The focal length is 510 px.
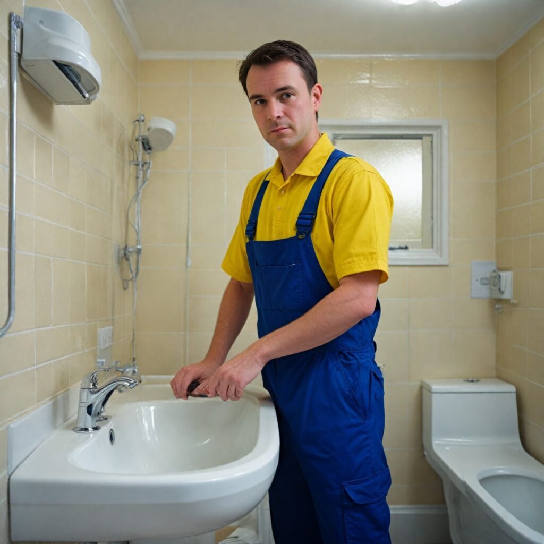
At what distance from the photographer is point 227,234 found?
2424 mm

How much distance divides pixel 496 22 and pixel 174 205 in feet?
5.27

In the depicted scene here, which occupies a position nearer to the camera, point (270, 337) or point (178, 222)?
point (270, 337)

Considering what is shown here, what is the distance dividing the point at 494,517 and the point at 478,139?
5.46ft

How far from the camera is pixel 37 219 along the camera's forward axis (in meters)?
1.26

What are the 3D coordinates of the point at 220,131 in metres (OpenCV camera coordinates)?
(-0.24, -0.67, 2.43)

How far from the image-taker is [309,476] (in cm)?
132

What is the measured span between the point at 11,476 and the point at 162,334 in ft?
4.46

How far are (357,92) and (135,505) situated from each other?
2.09m

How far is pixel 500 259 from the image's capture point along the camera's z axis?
242 cm

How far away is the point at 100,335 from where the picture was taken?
177cm

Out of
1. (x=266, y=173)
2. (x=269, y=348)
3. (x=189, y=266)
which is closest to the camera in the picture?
(x=269, y=348)

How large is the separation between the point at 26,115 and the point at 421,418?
6.83 feet

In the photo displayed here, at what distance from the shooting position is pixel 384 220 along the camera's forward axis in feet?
4.29

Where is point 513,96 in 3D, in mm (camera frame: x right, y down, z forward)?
(1082, -783, 2299)

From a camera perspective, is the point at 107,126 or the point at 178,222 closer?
the point at 107,126

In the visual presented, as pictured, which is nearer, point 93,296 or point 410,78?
point 93,296

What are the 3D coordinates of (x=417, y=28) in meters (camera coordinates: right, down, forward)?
(0.63, -1.05, 2.23)

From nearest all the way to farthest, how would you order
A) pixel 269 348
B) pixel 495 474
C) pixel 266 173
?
pixel 269 348 < pixel 266 173 < pixel 495 474

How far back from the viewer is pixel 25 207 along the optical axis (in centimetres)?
119

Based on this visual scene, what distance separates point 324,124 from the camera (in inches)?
95.7

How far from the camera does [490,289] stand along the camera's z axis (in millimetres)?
2441

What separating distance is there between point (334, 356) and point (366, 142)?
4.91 ft
